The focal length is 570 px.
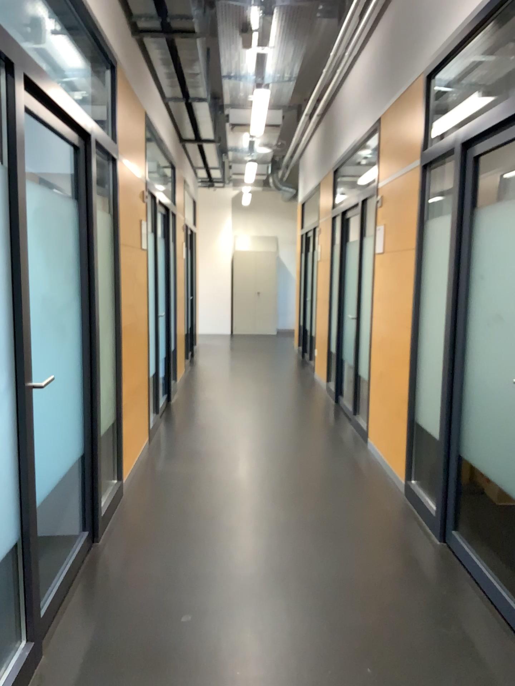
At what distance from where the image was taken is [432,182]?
385cm

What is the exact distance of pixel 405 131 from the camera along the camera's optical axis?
12.3 ft

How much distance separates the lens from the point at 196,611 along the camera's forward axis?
2395 millimetres

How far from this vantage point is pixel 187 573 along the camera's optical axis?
269cm

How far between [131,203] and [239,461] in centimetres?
199

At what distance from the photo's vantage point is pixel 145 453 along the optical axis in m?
4.38

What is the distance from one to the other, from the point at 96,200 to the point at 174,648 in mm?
2431

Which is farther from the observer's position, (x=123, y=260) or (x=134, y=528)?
(x=123, y=260)

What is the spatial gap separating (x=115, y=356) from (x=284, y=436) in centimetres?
191

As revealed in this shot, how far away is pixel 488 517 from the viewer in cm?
340

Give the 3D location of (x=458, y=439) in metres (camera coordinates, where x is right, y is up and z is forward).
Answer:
(0.99, -0.49, 2.83)

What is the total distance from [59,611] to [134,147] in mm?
3060

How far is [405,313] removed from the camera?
151 inches

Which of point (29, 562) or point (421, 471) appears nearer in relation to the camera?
point (29, 562)

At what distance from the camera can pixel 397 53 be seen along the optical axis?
3.97 m

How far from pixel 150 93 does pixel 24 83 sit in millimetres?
2665

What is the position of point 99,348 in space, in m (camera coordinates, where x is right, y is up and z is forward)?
(-0.92, -0.04, 3.32)

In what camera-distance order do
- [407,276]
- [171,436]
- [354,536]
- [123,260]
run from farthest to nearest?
1. [171,436]
2. [407,276]
3. [123,260]
4. [354,536]

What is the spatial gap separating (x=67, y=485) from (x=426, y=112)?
9.94 ft

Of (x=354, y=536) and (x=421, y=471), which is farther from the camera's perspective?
(x=421, y=471)

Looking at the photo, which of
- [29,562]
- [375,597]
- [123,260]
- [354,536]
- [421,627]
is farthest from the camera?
[123,260]

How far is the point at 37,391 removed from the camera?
7.54 feet

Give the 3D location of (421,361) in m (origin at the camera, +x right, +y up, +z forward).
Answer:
(0.98, -0.13, 3.46)
